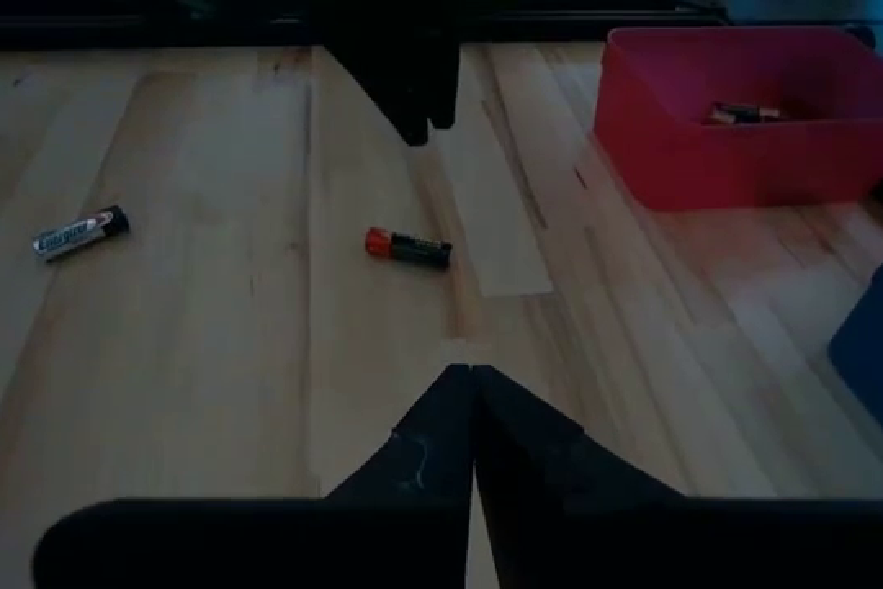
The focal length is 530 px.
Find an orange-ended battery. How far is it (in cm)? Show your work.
Pixel: (409, 247)
Edges: (364, 240), (448, 257)
Apparent span = √((448 - 364)² + (257 - 240)²) = 86 px
True span ≈ 4.8 cm
Depth = focal length · true span / apparent span = 530 · 4.8 / 86 = 29.6 cm
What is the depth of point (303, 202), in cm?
33.6
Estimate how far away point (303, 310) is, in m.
0.279
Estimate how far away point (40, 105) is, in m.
0.393
